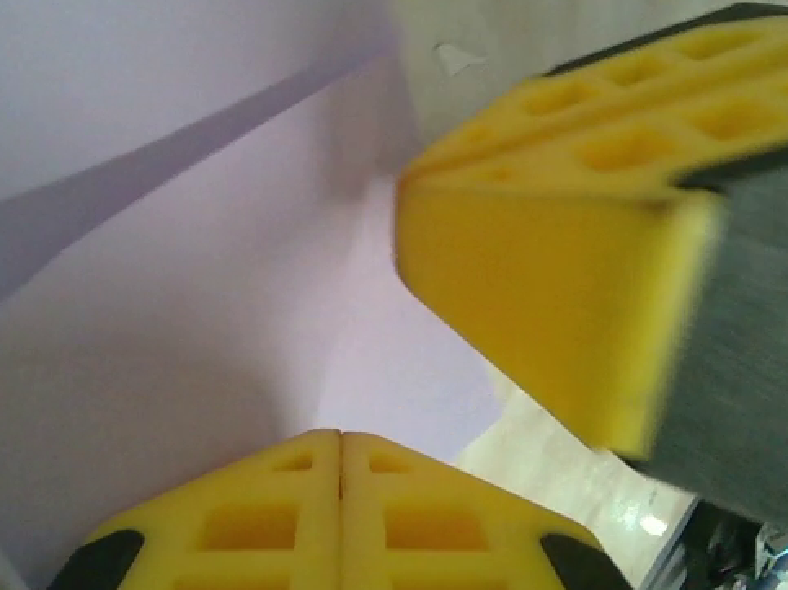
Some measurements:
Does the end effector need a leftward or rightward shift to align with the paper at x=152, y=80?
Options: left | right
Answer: left
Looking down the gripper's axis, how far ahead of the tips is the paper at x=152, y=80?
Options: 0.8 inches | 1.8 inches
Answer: 0.8 inches
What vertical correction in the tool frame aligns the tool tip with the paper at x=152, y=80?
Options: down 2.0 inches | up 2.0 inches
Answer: up 2.0 inches
